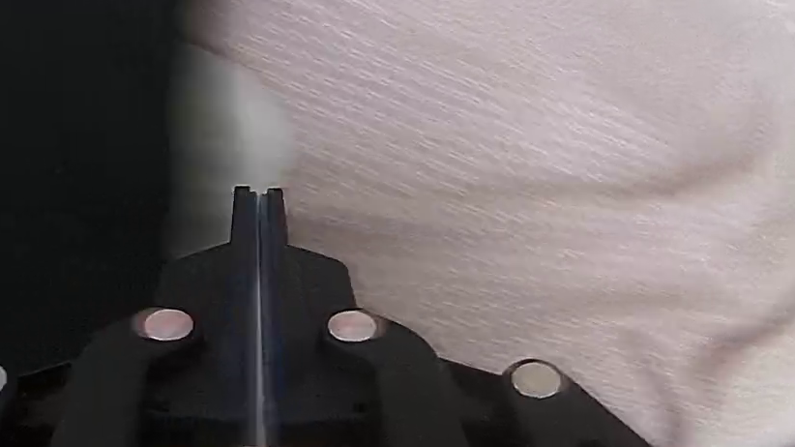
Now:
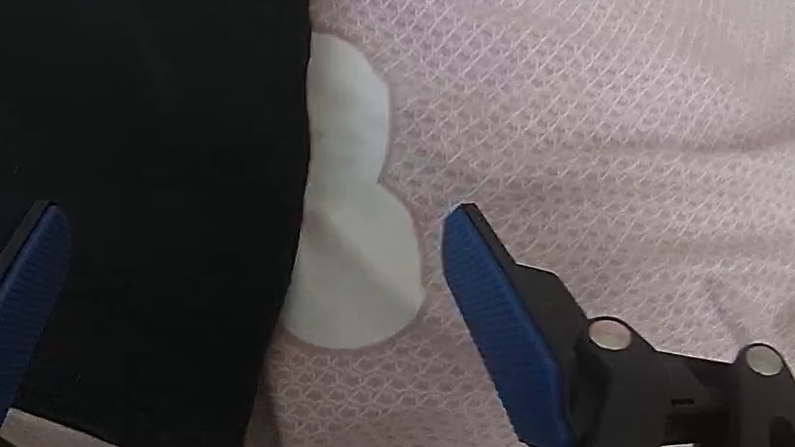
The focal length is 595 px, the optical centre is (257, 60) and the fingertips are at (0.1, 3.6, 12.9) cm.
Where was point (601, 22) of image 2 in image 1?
[512, 51]
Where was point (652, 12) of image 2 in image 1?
[567, 42]
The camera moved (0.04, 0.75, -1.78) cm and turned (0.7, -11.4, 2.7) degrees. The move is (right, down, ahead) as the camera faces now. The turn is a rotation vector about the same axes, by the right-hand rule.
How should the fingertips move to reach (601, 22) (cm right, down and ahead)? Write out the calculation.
Same point in image 1: (512, 51)
Lens distortion: too large to triangulate
Depth by eye ~ 17.5 cm
Right of the camera ~ 11.5 cm
Down from the camera ~ -1.3 cm
Offset = (right, down, depth) - fingertips = (11.5, -1.3, 17.5) - (0.1, 3.6, 12.9) = (11.4, -4.9, 4.6) cm
Is that point where the fingertips would close? no
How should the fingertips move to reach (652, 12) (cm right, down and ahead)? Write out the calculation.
Same point in image 1: (567, 42)
Lens distortion: too large to triangulate
Depth by eye ~ 17.9 cm
Right of the camera ~ 14.2 cm
Down from the camera ~ -1.7 cm
Offset = (right, down, depth) - fingertips = (14.2, -1.7, 17.9) - (0.1, 3.6, 12.9) = (14.1, -5.3, 5.0) cm
Is that point where the fingertips would close? no
